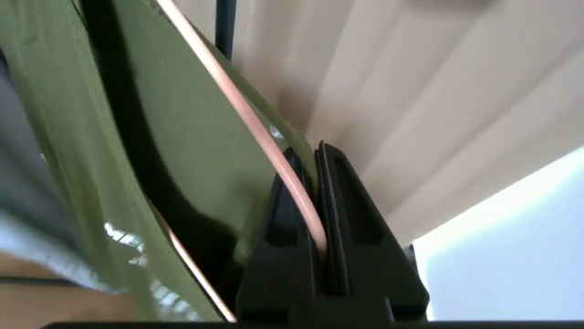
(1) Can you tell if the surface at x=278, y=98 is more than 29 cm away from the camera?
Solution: Yep
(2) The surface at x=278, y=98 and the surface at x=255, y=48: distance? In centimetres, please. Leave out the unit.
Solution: 15.3
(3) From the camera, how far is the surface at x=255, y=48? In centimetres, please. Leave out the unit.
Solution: 56.8
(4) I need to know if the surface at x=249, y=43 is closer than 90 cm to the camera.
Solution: Yep
